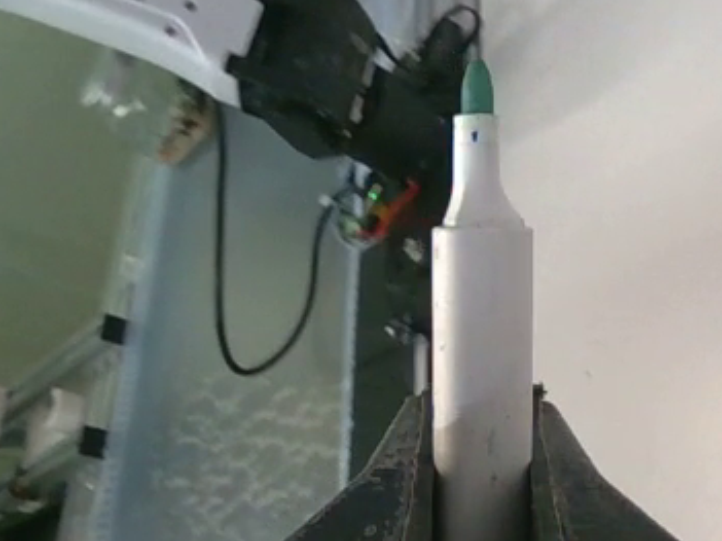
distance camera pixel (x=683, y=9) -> 48.1 centimeters
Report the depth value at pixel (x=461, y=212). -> 10.5 centimeters
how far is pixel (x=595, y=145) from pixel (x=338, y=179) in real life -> 26.1 centimeters
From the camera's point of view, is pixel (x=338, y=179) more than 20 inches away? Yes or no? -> Yes
